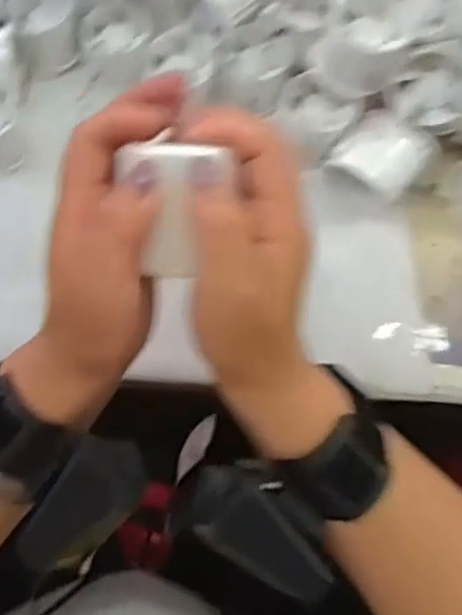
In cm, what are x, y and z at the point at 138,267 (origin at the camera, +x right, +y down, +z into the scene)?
(-4.0, -1.9, 25.8)

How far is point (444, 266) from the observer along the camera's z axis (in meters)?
0.474

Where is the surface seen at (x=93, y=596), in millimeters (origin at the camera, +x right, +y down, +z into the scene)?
(-100, 192, 460)

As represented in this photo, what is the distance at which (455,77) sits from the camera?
41.1 centimetres

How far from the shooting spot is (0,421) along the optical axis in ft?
0.947

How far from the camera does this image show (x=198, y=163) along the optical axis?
25.1cm

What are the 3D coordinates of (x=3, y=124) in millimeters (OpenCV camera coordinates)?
(-163, -132, 402)

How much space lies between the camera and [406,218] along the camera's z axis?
47.2cm

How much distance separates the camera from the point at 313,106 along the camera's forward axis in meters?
0.445

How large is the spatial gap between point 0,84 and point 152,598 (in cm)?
38.5

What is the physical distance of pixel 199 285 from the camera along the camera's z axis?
0.863 ft

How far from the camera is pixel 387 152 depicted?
42.9 cm

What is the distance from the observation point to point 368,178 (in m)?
0.434

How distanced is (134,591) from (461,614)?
22.3 cm
